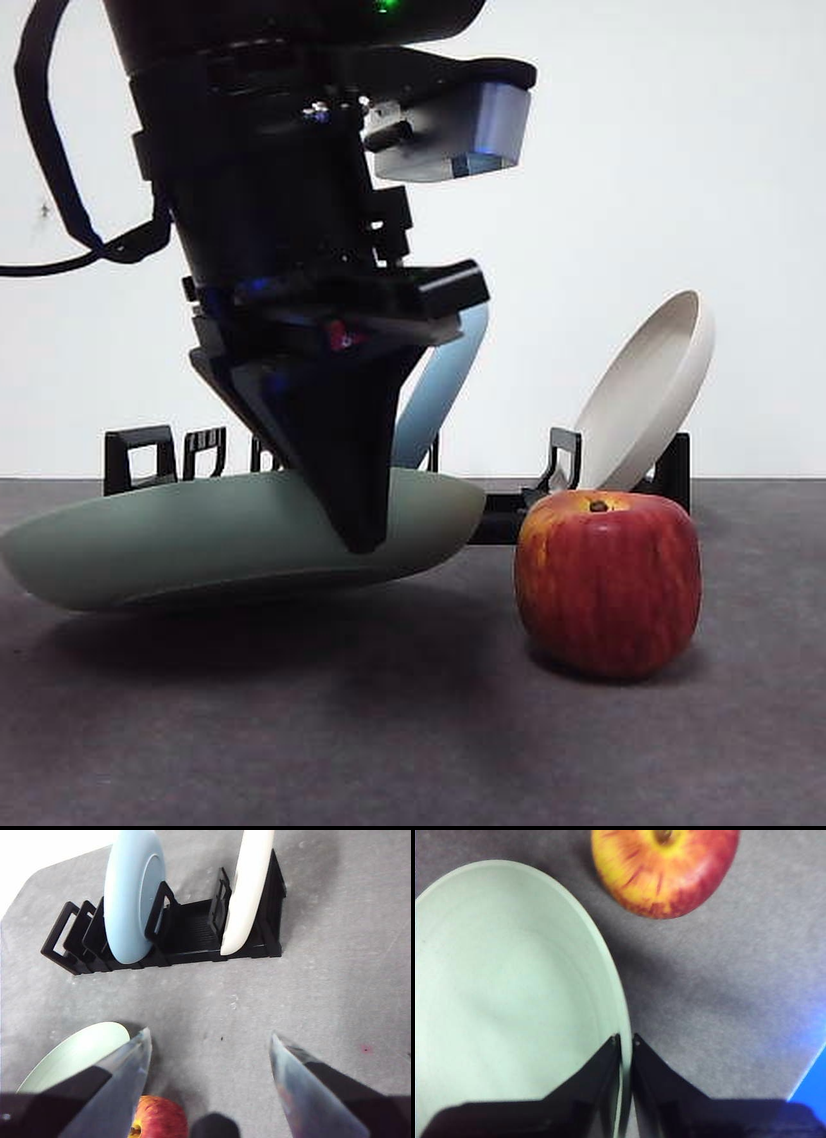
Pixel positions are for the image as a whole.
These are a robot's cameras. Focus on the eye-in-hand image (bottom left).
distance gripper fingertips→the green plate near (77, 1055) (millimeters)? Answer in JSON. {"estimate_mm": 376}
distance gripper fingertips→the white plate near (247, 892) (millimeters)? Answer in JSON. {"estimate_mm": 173}
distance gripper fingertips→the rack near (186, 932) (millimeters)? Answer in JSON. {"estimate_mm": 361}
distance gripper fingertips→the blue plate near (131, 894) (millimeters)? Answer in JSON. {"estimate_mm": 257}
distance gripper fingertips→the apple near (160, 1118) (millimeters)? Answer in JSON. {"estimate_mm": 189}
